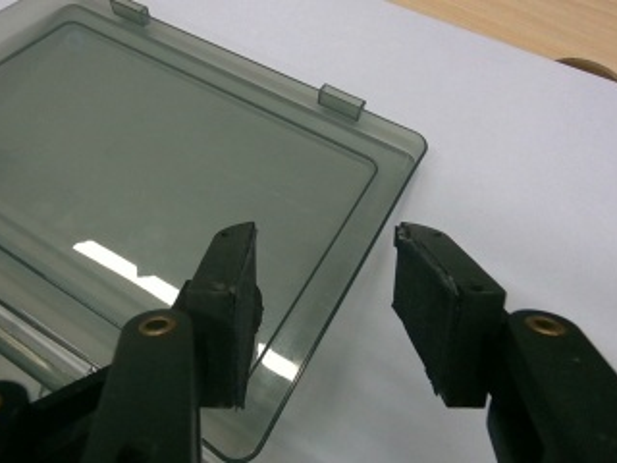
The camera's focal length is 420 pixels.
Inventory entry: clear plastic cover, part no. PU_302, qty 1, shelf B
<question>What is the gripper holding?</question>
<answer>Nothing; it's open.</answer>
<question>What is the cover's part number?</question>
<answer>PU_302</answer>
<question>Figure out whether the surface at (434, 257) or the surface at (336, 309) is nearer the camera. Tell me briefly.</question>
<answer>That would be the surface at (434, 257).</answer>
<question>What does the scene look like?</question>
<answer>A translucent grey-green plastic lid or cover lies on a white surface, with some light wood visible at the top right. Two black gripper fingers reach in from the bottom, one of them over the edge of the plastic piece. A bright reflection shows on the plastic.</answer>
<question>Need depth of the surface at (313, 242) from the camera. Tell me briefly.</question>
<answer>It's about 16.1 cm away.</answer>
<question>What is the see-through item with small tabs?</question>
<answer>A plastic lid or cover.</answer>
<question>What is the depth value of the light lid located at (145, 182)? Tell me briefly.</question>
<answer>17.0 cm.</answer>
